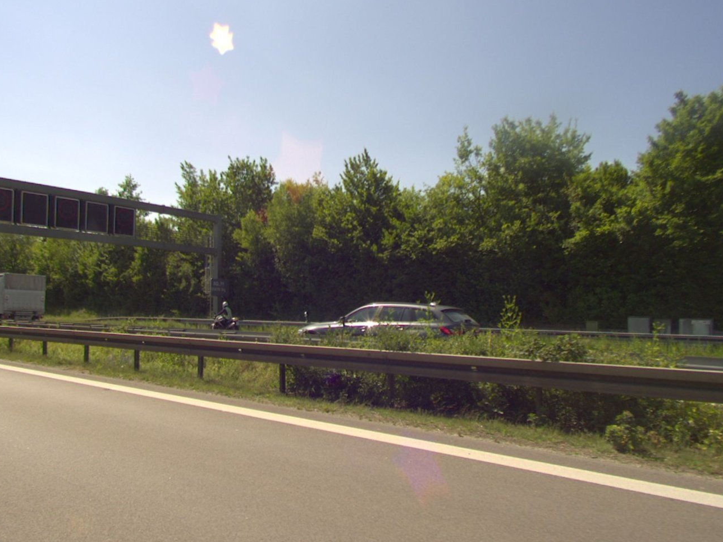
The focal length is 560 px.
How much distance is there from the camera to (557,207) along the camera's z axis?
30109 mm

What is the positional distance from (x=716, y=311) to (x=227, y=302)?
3079 cm

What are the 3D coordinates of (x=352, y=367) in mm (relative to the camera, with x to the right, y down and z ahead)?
(-143, 1311, 7839)

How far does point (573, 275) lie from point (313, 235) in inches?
628

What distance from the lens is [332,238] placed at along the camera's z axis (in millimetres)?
38468

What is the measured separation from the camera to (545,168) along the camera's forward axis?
31124 millimetres

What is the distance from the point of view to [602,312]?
27603 mm

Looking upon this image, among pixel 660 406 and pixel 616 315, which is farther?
pixel 616 315

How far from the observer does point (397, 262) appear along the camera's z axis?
33198 millimetres

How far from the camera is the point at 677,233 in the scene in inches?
950

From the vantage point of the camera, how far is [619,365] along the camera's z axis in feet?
21.7

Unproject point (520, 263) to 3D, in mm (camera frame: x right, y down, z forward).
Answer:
(8141, -355, 30395)

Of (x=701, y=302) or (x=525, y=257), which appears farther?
(x=525, y=257)

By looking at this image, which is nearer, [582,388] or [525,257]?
[582,388]

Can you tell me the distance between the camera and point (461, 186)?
3247 centimetres

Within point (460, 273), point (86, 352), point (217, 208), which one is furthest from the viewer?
point (217, 208)

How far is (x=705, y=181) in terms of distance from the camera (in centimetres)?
2463

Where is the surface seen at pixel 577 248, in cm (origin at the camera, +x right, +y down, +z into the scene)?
(980, -99, 2732)

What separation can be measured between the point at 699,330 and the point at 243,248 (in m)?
29.6

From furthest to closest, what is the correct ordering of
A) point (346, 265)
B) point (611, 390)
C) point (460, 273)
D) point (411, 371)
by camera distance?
point (346, 265), point (460, 273), point (411, 371), point (611, 390)

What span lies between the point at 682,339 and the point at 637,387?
18.9 m

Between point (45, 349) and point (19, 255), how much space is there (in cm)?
6464

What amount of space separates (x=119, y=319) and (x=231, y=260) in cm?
1459
